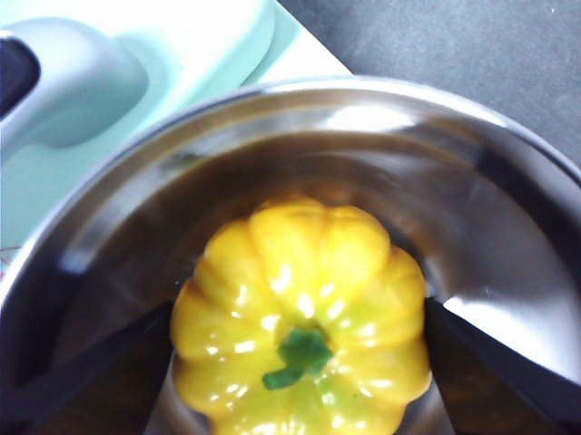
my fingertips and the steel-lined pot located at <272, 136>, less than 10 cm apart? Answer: Yes.
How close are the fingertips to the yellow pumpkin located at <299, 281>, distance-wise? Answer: Roughly 2.7 cm.
